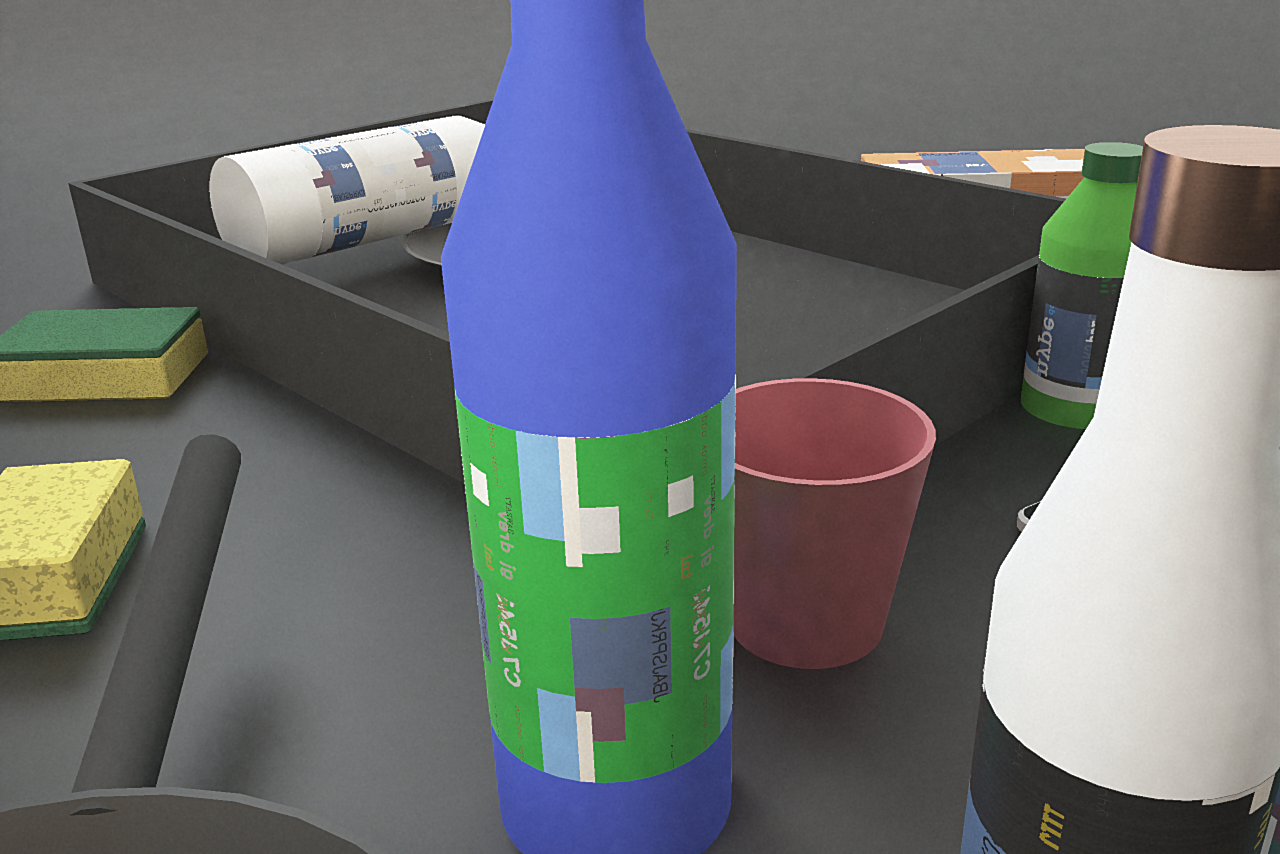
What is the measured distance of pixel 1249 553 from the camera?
0.681 feet

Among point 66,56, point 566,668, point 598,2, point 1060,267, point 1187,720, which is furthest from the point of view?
point 66,56

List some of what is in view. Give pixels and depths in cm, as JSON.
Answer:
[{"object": "sponge", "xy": [100, 354], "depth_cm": 66.4}, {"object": "bottle", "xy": [343, 189], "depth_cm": 78.3}]

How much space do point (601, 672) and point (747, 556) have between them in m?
0.118

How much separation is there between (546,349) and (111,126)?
1.304 m

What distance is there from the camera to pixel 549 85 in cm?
26.7

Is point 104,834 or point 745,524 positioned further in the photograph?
point 745,524

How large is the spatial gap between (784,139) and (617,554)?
3.269ft

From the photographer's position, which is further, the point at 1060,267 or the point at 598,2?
the point at 1060,267

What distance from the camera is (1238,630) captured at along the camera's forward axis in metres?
0.209

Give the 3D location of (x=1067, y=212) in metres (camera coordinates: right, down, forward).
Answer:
(0.213, -0.107, 0.585)

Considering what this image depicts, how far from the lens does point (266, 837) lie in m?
0.320

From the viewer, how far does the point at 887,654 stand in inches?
17.59

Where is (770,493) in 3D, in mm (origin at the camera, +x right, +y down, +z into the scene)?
(44, 23, 398)

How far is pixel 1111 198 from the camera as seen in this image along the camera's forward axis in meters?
0.571

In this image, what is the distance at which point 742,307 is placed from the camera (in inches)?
30.58

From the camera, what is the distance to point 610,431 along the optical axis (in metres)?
0.284

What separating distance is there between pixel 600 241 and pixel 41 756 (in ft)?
0.952
